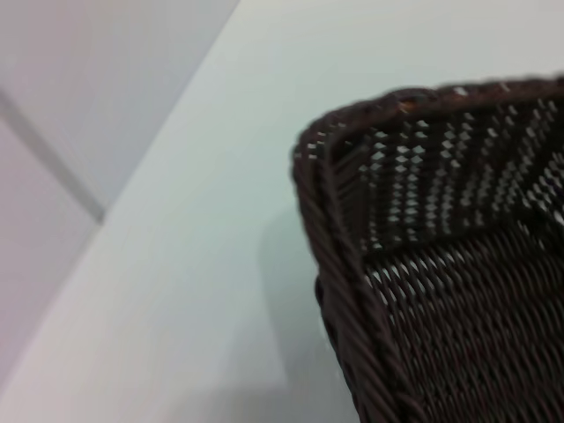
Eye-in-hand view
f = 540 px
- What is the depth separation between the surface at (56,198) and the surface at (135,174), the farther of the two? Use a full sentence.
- In this image, the surface at (135,174) is behind the surface at (56,198) by roughly 7.9cm.
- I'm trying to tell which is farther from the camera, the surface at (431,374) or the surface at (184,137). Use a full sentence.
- Between the surface at (431,374) and the surface at (184,137), the one lying at greater depth is the surface at (184,137).
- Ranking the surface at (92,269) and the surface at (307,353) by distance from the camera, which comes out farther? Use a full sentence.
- Comparing the surface at (92,269) with the surface at (307,353), the object at greater depth is the surface at (92,269).
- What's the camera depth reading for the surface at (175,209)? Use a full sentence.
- Relative to the camera, the surface at (175,209) sits at a depth of 44.6cm.
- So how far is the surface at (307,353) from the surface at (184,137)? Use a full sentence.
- The distance of the surface at (307,353) from the surface at (184,137) is about 22.9cm.
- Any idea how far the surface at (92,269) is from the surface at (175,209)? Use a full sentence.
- The actual distance between the surface at (92,269) and the surface at (175,209) is close to 8.0cm.
